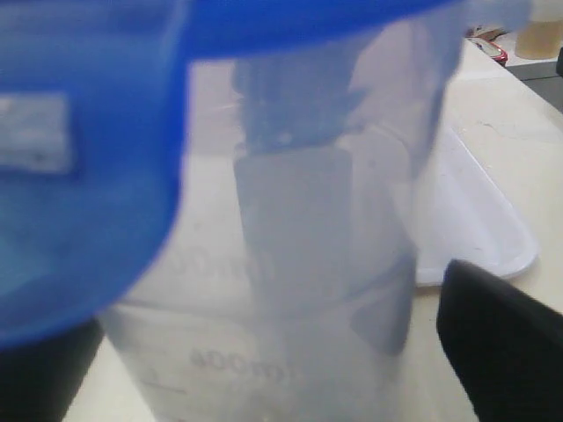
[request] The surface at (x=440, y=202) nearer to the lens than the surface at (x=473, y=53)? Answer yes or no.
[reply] yes
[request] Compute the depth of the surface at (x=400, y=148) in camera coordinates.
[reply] 32.8 cm
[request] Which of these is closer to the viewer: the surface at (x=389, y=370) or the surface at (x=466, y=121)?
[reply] the surface at (x=389, y=370)
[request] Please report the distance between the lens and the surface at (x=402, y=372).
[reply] 18.7 cm
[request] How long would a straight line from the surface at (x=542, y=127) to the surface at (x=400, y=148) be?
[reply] 11.1 cm
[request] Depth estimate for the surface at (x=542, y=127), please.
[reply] 33.5 cm
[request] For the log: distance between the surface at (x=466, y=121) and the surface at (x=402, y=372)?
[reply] 24.0 cm
